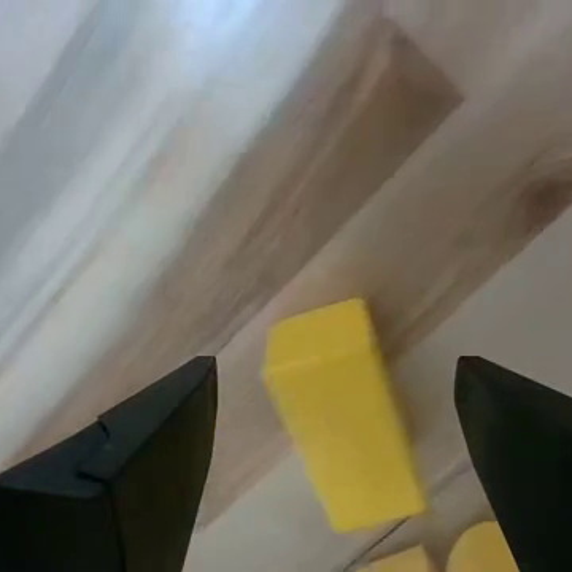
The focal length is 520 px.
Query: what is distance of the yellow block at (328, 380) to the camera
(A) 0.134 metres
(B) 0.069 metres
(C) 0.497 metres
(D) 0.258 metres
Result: A
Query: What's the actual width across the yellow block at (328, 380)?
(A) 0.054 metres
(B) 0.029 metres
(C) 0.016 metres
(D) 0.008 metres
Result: B
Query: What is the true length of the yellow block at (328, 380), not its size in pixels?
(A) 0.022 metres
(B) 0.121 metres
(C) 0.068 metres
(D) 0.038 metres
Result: C
